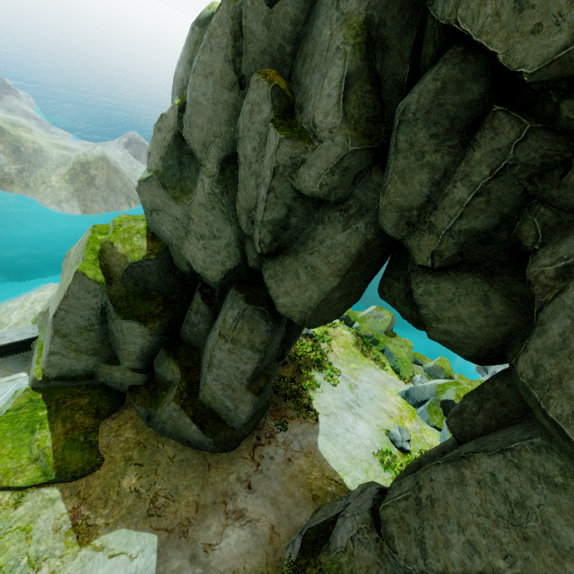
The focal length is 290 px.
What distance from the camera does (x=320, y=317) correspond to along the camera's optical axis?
7762mm

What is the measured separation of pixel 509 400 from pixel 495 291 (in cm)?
191

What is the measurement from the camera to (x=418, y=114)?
3863 mm

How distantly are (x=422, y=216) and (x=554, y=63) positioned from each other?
6.55 feet

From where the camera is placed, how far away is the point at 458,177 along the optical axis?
11.5ft

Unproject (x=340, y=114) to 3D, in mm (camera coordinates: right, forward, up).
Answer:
(843, 4531, 2726)

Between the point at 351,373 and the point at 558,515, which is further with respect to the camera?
the point at 351,373

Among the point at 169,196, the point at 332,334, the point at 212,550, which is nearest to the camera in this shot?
the point at 169,196

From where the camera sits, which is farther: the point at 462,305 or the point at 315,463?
the point at 315,463

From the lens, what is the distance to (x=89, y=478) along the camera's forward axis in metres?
9.72

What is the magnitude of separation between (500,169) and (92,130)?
93.7 meters

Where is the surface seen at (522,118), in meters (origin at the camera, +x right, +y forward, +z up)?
(2.36, 2.88, 1.69)

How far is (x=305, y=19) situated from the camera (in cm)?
520

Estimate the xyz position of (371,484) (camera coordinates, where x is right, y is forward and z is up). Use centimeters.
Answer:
(239, 810, -558)

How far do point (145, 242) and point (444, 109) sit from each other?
32.1ft

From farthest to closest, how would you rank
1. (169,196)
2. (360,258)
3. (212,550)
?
1. (212,550)
2. (169,196)
3. (360,258)

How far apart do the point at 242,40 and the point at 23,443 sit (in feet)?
44.5

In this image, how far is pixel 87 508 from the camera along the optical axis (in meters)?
9.18

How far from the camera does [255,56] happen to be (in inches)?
226

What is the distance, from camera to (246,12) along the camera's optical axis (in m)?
5.40

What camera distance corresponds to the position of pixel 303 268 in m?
6.84

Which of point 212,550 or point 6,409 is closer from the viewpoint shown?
point 212,550

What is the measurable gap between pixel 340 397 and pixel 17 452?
13590mm
